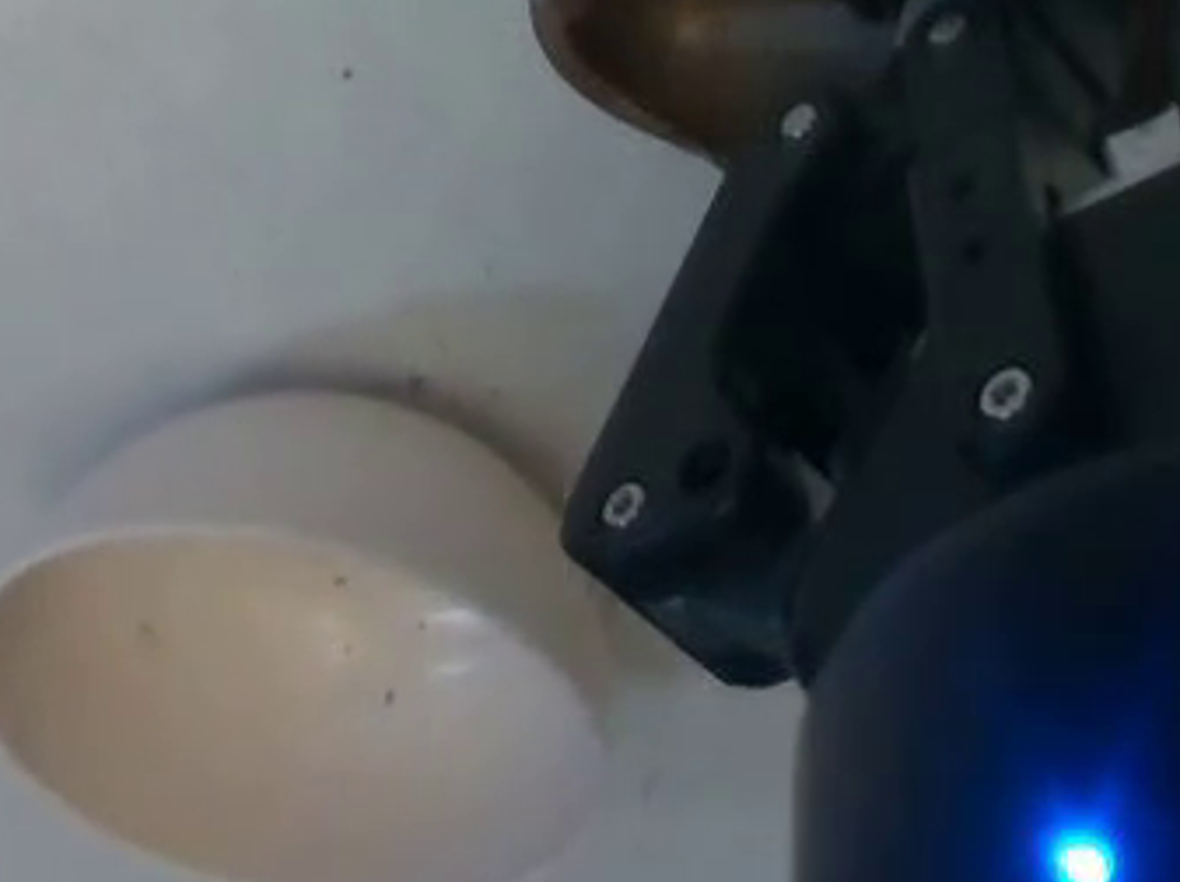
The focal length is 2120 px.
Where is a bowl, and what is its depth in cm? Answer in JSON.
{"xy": [281, 677], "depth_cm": 44.8}
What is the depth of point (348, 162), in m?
0.373
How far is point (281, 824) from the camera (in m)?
0.437
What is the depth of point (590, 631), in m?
0.385
